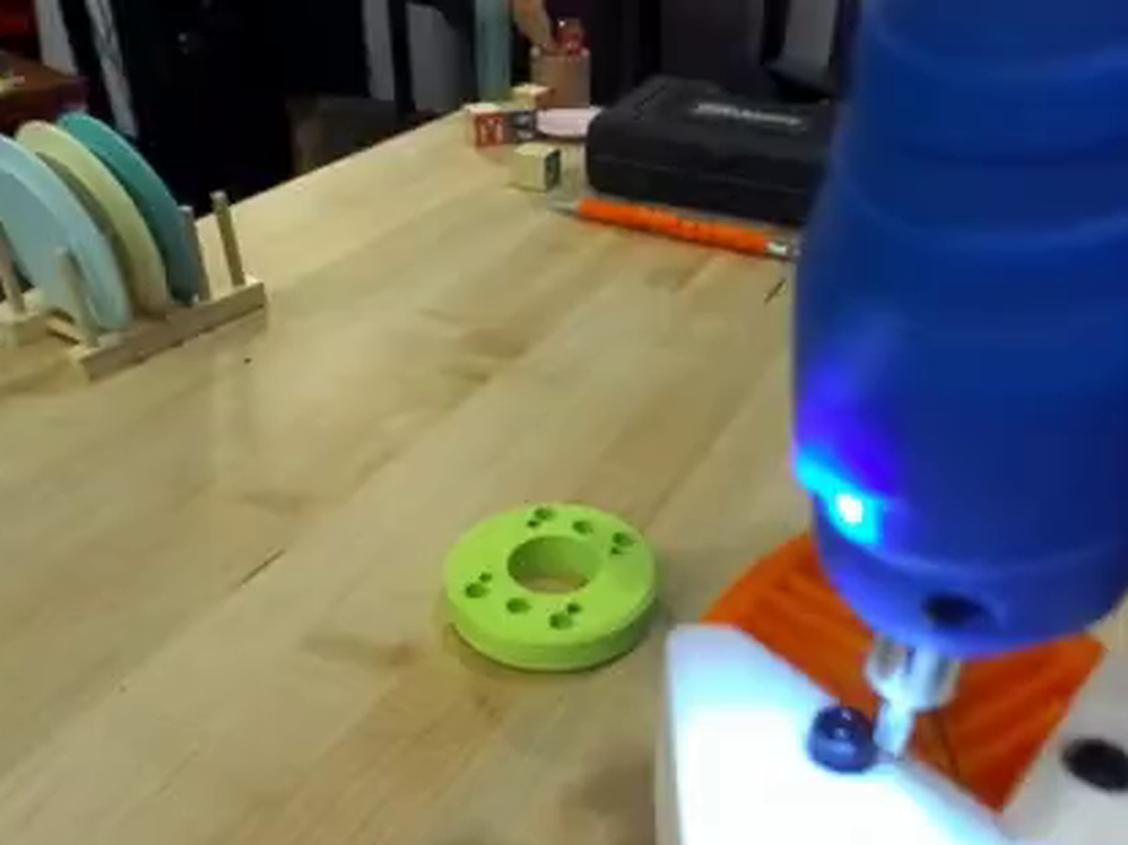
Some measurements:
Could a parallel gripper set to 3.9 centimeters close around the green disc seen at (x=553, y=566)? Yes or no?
No
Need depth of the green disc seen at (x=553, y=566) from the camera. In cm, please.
42.6 centimeters
